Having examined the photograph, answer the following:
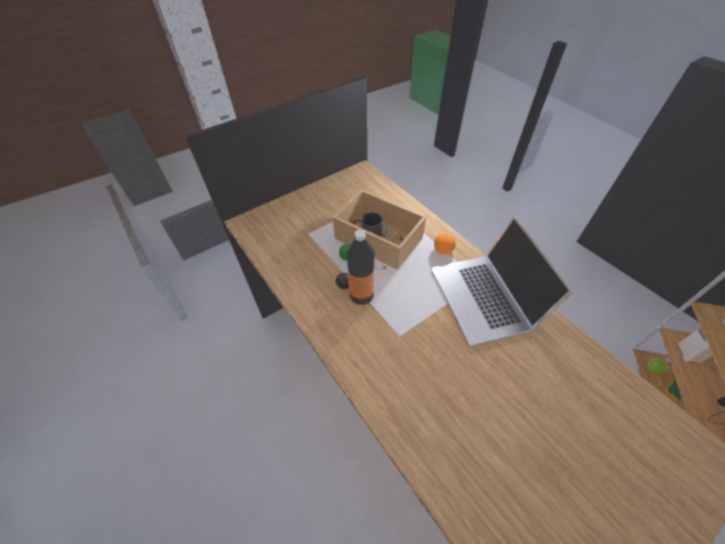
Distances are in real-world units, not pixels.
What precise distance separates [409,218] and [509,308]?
501 mm

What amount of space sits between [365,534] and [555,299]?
1.222 metres

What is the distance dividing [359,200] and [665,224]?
1.774 m

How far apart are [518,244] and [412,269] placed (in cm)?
37.7

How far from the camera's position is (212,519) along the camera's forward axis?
154.0 cm

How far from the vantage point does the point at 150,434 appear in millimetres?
1759

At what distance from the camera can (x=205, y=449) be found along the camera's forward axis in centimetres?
171.4

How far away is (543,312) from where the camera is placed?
114.7 cm

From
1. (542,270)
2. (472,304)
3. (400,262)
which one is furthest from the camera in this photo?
(400,262)

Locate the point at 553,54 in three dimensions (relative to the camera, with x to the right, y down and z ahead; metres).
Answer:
(1.119, -1.272, 2.125)

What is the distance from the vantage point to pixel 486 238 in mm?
2560

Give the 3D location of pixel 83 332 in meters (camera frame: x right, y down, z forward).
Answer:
(-1.634, 0.355, 2.121)

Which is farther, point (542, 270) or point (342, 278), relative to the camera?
point (342, 278)

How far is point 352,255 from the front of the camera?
3.596 ft

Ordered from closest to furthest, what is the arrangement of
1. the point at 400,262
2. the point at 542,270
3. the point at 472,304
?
the point at 542,270 → the point at 472,304 → the point at 400,262

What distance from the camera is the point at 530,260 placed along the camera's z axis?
1.189 metres

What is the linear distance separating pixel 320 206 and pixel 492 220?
1.568m

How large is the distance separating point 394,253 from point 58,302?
224.0 centimetres

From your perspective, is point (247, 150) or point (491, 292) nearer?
point (491, 292)

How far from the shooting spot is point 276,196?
1642 millimetres

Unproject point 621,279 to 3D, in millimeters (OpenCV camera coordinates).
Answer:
(1655, 47, 2318)

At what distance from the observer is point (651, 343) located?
6.659 feet
